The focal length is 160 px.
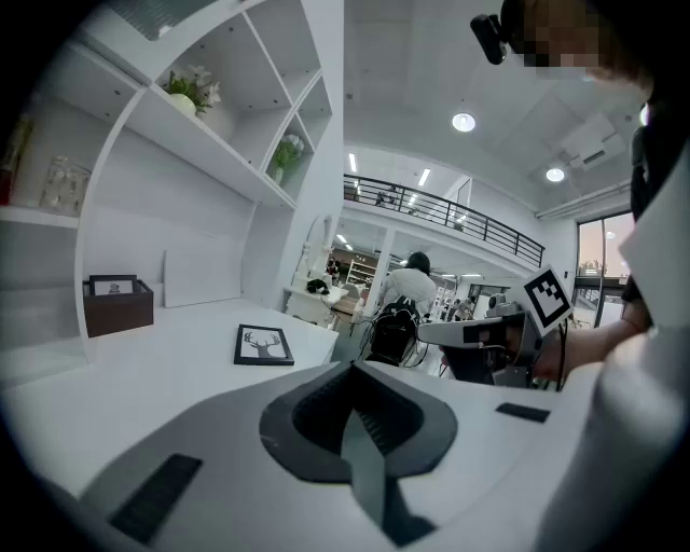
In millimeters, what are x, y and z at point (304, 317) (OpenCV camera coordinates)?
(-377, 332, 1362)

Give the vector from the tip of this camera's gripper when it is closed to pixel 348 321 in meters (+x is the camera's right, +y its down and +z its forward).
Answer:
(-0.003, 0.314, 1.264)

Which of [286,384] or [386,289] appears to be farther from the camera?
[386,289]

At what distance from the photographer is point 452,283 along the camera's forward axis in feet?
16.53

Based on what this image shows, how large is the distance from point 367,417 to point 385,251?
13.631 feet

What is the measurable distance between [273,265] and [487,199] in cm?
593.6

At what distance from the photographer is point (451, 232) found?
12.254 feet

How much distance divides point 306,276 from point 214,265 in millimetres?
1101

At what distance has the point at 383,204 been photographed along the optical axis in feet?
13.94

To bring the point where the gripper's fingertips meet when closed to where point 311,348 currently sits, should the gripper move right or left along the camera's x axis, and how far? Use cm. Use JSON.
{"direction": "left", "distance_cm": 13.4}

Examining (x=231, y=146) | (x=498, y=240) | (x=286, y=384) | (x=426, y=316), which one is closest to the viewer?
(x=286, y=384)

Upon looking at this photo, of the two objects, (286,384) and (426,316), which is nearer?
(286,384)

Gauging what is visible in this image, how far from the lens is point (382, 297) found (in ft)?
4.50

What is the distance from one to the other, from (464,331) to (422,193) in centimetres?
507.1

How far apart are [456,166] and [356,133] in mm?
2956

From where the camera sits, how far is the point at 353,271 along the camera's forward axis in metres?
5.14

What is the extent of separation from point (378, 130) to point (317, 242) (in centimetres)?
415.7

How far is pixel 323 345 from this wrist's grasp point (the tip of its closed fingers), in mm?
509

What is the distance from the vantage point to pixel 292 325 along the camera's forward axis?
2.175ft

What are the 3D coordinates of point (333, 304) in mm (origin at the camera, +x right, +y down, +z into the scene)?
(-125, 219, 1385)

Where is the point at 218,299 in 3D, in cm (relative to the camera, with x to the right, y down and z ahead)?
(-58.8, 9.0, 62.2)

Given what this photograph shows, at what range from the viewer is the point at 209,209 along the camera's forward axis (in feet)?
1.67

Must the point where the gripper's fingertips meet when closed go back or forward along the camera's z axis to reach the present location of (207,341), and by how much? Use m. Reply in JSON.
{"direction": "forward", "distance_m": 0.239}

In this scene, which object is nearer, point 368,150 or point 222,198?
point 222,198

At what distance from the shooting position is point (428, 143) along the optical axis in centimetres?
334.3

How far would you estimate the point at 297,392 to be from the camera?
0.06 meters

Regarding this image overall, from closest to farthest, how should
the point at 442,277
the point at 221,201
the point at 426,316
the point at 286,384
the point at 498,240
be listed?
1. the point at 286,384
2. the point at 221,201
3. the point at 426,316
4. the point at 498,240
5. the point at 442,277
